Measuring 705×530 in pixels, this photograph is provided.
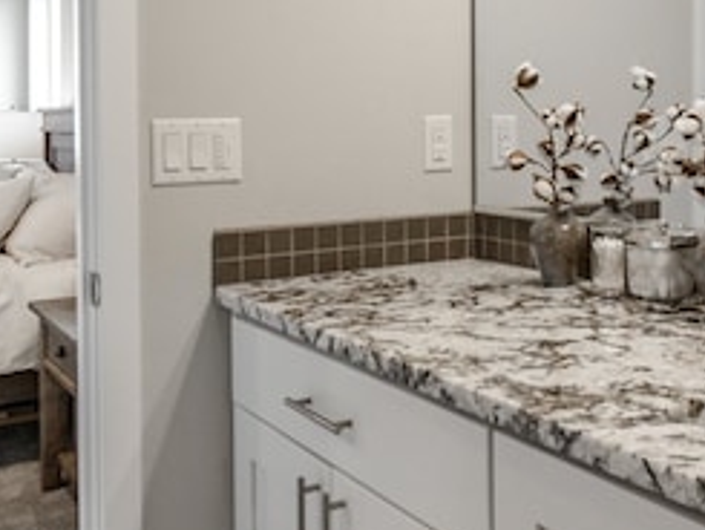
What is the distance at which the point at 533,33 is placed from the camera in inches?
69.9

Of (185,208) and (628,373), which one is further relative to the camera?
(185,208)

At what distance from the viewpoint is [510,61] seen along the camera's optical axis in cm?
182

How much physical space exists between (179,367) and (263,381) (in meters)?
0.19

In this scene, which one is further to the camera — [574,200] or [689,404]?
[574,200]

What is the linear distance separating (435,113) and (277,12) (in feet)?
1.27

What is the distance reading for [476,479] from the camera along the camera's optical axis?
1075mm

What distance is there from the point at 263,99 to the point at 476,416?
2.75 feet

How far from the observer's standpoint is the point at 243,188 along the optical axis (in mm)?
1700

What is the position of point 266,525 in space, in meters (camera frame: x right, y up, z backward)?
(-0.13, -0.40, -1.60)

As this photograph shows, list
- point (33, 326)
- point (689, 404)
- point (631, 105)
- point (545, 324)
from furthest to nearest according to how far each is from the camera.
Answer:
point (33, 326)
point (631, 105)
point (545, 324)
point (689, 404)

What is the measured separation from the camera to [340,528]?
136cm

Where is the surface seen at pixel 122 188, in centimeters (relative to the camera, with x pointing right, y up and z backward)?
(-37, 13, -159)

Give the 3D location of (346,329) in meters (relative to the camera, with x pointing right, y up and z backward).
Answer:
(0.00, -0.08, -1.34)

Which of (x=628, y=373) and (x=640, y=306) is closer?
(x=628, y=373)

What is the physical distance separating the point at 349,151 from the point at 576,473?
982mm

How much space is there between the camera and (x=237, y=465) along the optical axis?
1.71 metres

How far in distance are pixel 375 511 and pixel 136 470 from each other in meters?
0.56

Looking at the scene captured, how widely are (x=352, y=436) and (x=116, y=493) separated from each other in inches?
21.4

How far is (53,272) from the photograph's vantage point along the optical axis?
3530 millimetres

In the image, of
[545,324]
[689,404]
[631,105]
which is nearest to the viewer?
[689,404]

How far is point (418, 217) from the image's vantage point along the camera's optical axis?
188cm

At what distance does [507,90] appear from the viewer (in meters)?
1.84
